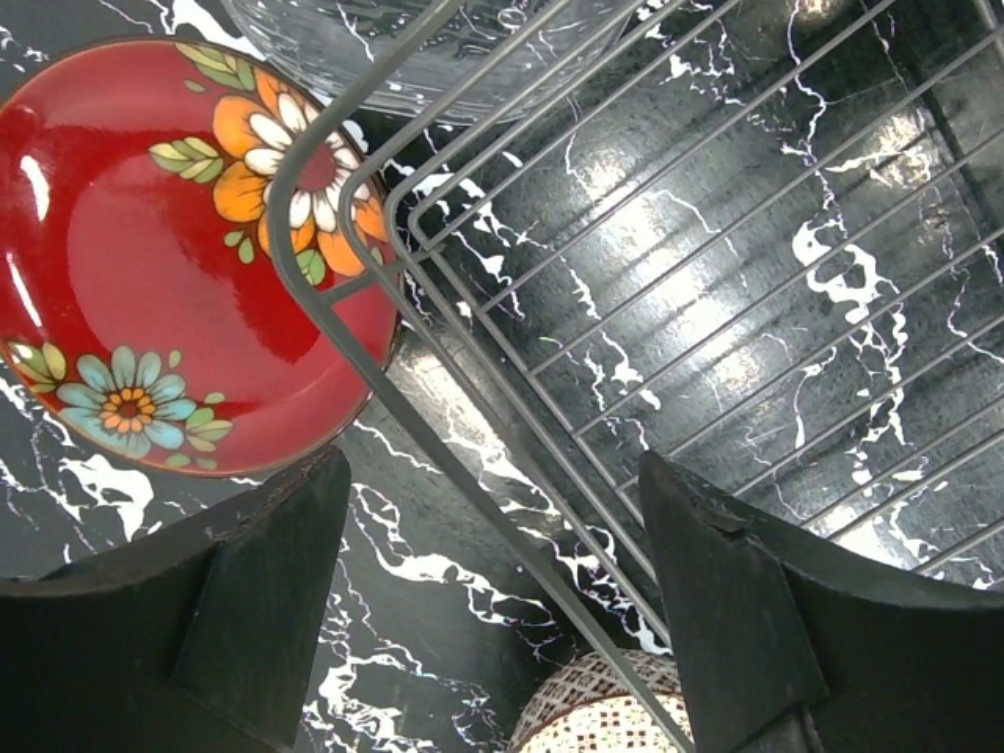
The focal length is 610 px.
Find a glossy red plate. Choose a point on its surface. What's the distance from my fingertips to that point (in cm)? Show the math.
Where the fingertips would meet: at (496, 461), depth ~ 14.9 cm
Glossy red plate: at (154, 330), depth ~ 23.9 cm
Forward = object depth - fingertip depth = 23.9 - 14.9 = 9.0 cm
Right of the fingertips ~ -13.6 cm
Down from the fingertips ~ -4.0 cm
Straight-line distance = sqrt(forward**2 + right**2 + down**2) = sqrt(9.0**2 + (-13.6)**2 + (-4.0)**2) = 16.8 cm
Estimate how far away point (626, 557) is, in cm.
28.0
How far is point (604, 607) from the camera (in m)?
0.289
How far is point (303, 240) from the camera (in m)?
0.228
